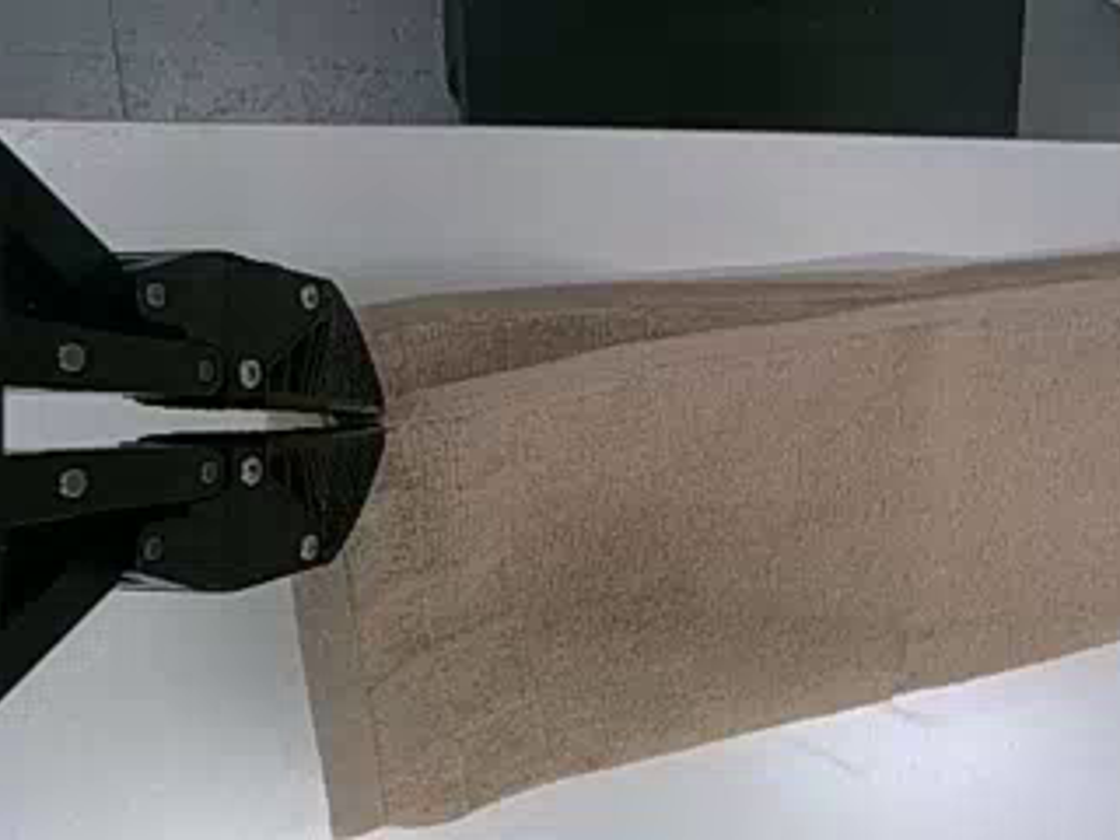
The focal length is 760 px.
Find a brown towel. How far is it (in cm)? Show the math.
Position in the image: (764, 502)
Endpoints: (815, 279), (868, 700)
Apparent size = sqrt((868 - 815)**2 + (700 - 279)**2) = 424 px
Actual size ~ 16.6 cm
Distance = focal length * actual size / apparent size = 760 * 16.6 / 424 = 29.8 cm
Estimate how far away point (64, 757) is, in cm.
23.0
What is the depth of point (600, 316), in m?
0.252
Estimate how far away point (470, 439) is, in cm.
24.1
